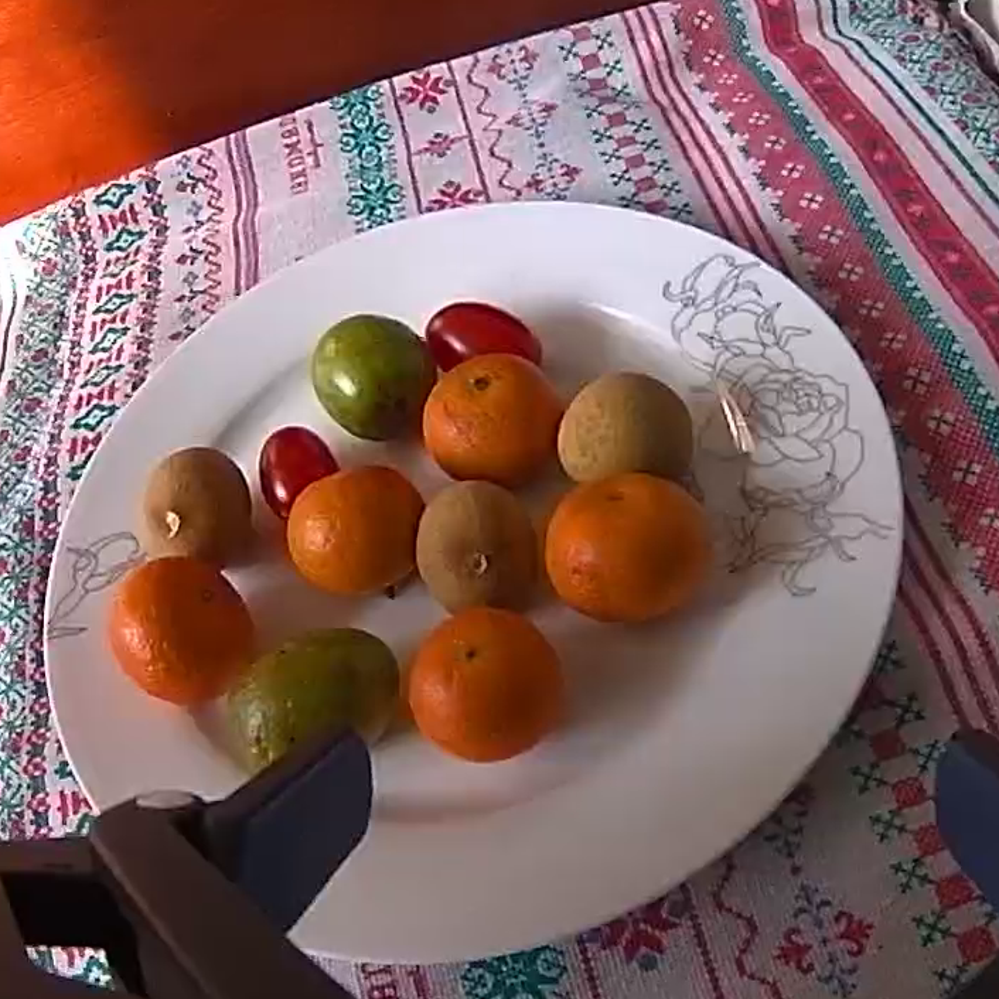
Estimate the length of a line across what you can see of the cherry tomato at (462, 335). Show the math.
Actual span ≈ 2.7 cm
Endpoints: (425, 337), (531, 332)
Apparent span = sqrt((531 - 425)^2 + (337 - 332)^2) = 106 px
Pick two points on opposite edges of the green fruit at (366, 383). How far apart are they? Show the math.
Actual span ≈ 2.9 cm
Endpoints: (348, 431), (391, 320)
Apparent span = sqrt((391 - 348)^2 + (431 - 320)^2) = 119 px
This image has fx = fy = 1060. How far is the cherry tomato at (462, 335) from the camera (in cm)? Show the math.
Distance = focal length * actual span / apparent span = 1060 * 2.7 / 106 = 27.0 cm
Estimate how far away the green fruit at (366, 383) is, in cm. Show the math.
Distance = focal length * actual span / apparent span = 1060 * 2.9 / 119 = 25.8 cm
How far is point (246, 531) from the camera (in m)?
0.24
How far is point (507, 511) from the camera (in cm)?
21.8
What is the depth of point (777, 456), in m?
0.23
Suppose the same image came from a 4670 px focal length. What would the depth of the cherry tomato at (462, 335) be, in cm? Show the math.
Distance = focal length * actual span / apparent span = 4670 * 2.7 / 106 = 119.0 cm
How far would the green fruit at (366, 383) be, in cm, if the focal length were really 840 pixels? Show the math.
Distance = focal length * actual span / apparent span = 840 * 2.9 / 119 = 20.5 cm
